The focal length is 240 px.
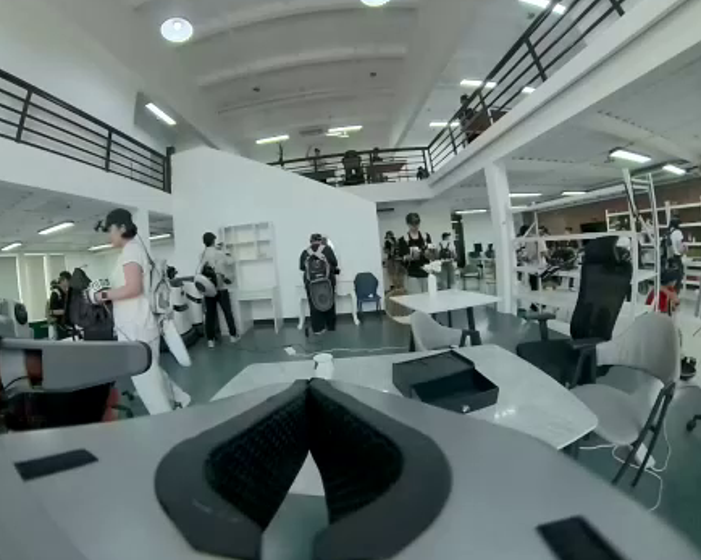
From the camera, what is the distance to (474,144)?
138.85 inches

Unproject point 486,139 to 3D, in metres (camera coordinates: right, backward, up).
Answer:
(2.127, -3.185, 2.054)

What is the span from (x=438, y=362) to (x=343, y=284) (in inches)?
131.36

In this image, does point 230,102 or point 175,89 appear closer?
point 175,89

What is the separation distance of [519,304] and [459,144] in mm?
3292

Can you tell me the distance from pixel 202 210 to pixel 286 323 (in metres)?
2.62

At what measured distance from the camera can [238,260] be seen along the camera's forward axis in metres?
3.96

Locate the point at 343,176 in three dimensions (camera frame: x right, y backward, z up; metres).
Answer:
(-0.135, -5.791, 2.586)

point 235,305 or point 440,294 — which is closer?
point 440,294

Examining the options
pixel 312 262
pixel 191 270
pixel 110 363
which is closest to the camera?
pixel 110 363

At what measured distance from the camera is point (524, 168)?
3949 mm

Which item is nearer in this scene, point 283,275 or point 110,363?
point 110,363

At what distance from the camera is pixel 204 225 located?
385.6cm

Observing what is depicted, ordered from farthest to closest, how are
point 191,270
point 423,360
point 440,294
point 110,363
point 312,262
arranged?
point 191,270 > point 312,262 > point 440,294 > point 423,360 > point 110,363

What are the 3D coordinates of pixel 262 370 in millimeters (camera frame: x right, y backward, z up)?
(-390, -1031, -419)

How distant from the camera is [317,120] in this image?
21.910 feet

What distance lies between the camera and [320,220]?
412.3 cm

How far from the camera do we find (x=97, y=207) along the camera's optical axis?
96.43 inches

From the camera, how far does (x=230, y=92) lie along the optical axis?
193.68 inches

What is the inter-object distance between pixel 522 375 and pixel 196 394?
2547mm

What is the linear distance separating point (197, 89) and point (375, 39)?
4.66 metres

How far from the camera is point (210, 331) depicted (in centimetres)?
339.6

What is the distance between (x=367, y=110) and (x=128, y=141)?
254.50 inches
